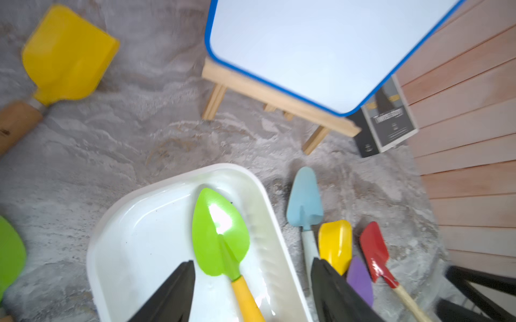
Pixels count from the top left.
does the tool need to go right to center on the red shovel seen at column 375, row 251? yes
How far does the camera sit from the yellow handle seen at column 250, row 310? 21.0cm
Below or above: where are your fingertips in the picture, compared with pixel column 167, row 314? above
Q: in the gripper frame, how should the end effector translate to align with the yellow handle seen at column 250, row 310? left by 0.4cm, then down by 14.8cm
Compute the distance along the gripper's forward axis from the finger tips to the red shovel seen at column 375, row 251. 17.4cm
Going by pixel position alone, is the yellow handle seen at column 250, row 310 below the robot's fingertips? yes
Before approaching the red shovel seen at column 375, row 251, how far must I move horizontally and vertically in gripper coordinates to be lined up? right by 23.2cm, then down by 20.4cm
